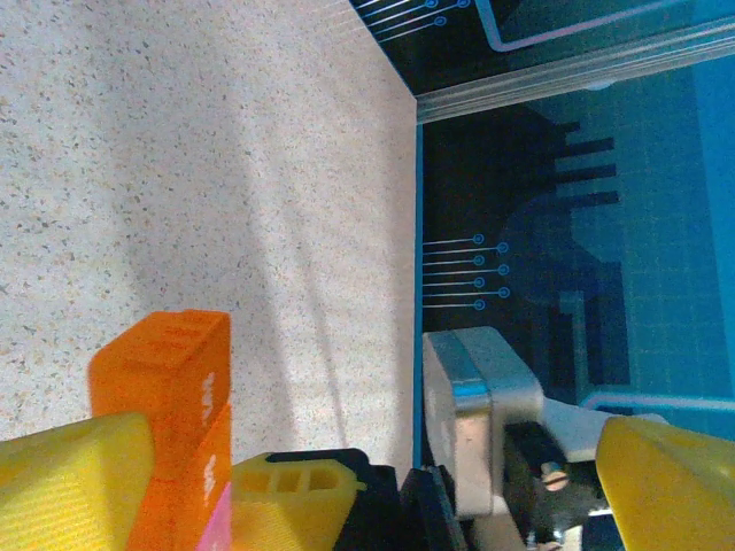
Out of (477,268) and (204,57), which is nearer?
(204,57)

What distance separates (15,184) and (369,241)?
398mm

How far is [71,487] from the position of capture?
0.07 meters

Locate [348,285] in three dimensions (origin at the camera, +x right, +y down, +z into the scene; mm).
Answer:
(-22, 12, 520)

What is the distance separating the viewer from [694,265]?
0.60 meters

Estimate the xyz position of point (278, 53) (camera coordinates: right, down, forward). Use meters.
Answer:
(-0.086, -0.213, 0.428)

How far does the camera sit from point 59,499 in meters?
0.07

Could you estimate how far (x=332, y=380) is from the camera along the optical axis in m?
0.48

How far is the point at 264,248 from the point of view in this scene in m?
0.39

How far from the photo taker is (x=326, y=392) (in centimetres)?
46.5

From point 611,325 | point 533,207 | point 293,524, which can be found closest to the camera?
point 293,524

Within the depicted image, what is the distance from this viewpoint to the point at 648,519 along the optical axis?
0.08 m

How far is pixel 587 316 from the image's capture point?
0.65m

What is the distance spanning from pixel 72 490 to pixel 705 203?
0.75 m

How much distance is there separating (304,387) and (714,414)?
52.1 centimetres

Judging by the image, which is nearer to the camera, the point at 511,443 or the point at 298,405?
the point at 511,443

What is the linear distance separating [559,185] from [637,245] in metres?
0.14

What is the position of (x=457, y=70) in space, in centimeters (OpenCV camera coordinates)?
(15.0, -33.9, 73.8)

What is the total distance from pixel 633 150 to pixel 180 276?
0.66m

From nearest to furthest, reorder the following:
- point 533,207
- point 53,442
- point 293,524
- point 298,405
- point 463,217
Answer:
point 53,442, point 293,524, point 298,405, point 533,207, point 463,217

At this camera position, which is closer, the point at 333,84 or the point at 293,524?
the point at 293,524

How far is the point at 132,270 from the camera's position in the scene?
27.7 cm

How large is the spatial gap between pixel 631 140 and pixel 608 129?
0.125ft
